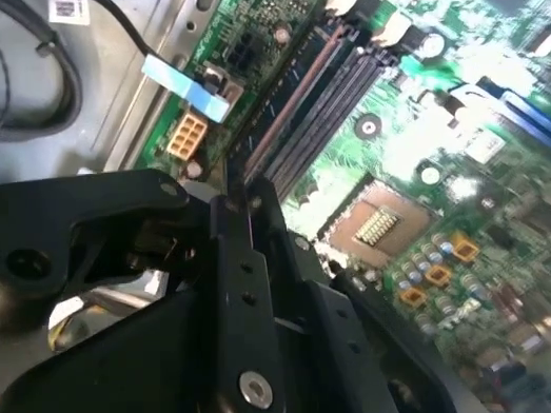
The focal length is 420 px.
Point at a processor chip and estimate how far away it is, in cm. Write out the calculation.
Location: (376, 228)
Opposite edges: (353, 255), (400, 196)
Size in pixels = √((400 − 353)² + (255 − 196)²) = 75 px
Real size ≈ 3.9 cm
Distance from the camera = focal length × real size / size in pixels = 420 × 3.9 / 75 = 21.8 cm
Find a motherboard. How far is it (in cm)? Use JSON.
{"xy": [390, 77], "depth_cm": 16.9}
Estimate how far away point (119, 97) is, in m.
0.19
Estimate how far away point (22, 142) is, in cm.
20.1
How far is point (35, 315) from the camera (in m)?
0.07
